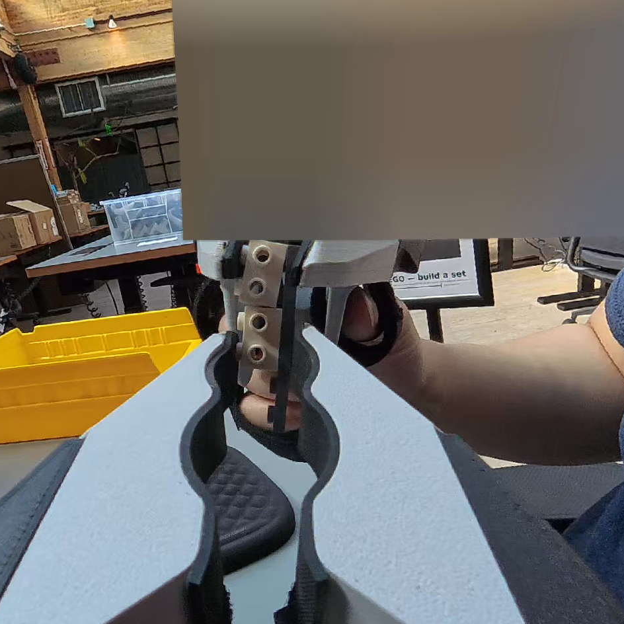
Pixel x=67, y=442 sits 8.7 centimetres from the camera.
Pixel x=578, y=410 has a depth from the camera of 35.7 centimetres.
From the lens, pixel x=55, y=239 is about 477.9 centimetres away.
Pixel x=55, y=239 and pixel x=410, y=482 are 529.7 centimetres apart.
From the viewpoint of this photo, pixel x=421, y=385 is 33.4 centimetres away.
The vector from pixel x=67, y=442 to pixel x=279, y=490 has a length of 38.1 centimetres.
